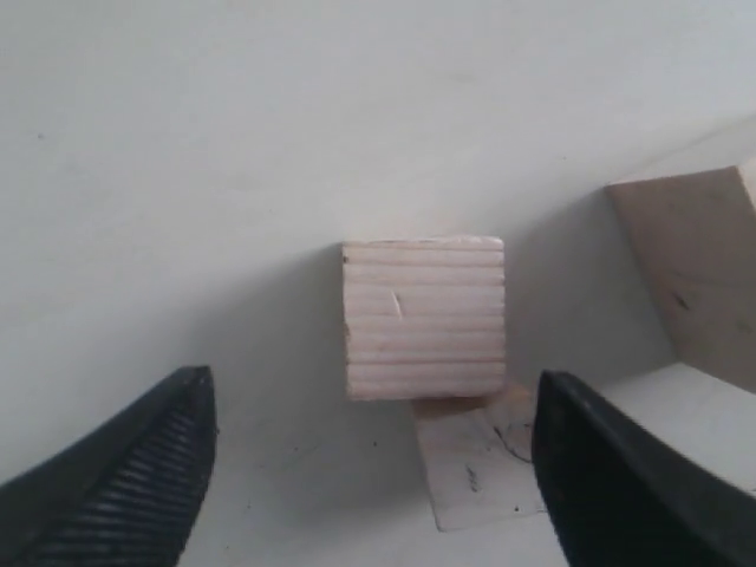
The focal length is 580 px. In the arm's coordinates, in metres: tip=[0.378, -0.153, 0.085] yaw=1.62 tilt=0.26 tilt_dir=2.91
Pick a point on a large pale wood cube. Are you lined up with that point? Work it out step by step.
Large pale wood cube: at (423, 300)
Spot straight below the gripper: (367, 340)
Error right in the picture ~ 0.018 m
Error up in the picture ~ 0.012 m
Picture right, in the arm's axes = (cos(yaw), sin(yaw)) = (cos(1.62), sin(1.62)) = (-0.049, 0.999)
Picture up, in the arm's axes = (-sin(yaw), cos(yaw)) = (-0.999, -0.049)
Move = error right * picture right + error up * picture up = 0.018 * (-0.049, 0.999) + 0.012 * (-0.999, -0.049) = (-0.013, 0.017) m
Target = tip + move = (0.378, -0.153) + (-0.013, 0.017) = (0.365, -0.136) m
Length of the move = sqrt((-0.013)**2 + 0.017**2) = 0.021 m
Lined up (within 0.02 m)? 0.021 >= 0.02, so no
